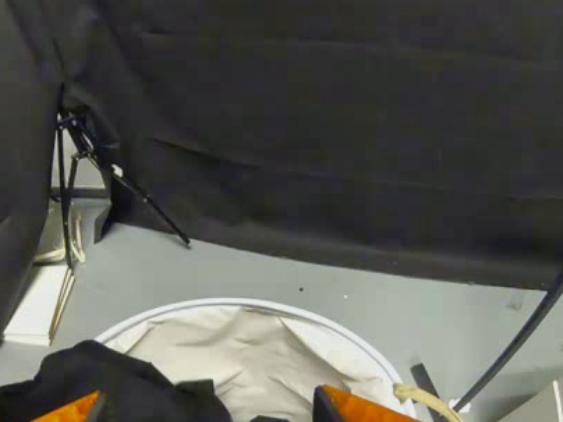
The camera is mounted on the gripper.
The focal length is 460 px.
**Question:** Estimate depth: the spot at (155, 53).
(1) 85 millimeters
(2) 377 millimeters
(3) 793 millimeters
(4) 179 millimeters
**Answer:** (3)

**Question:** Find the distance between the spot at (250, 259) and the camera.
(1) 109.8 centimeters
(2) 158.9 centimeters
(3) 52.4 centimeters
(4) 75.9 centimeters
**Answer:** (1)

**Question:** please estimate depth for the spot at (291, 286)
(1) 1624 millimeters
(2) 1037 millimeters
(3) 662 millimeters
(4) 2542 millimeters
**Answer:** (2)

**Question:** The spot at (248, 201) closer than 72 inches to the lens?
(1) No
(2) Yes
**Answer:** (2)

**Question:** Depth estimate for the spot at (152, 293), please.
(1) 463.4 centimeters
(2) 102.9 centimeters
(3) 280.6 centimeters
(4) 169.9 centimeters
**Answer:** (2)

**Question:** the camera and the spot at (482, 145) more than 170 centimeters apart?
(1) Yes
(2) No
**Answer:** (2)

